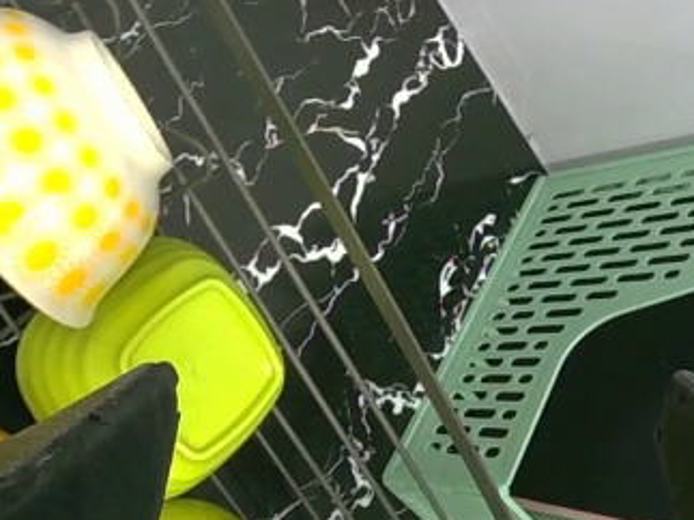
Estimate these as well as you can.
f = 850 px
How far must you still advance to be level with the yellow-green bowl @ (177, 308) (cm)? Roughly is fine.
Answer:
About 12 cm.
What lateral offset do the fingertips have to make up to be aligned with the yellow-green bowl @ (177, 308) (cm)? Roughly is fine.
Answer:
It comes to 9 cm to the left.
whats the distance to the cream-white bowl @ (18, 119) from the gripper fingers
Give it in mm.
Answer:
It's 164 mm.
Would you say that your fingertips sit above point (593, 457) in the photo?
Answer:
Yes.
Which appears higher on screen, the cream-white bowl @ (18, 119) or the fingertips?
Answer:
In the image, the cream-white bowl @ (18, 119) appears higher than the fingertips.
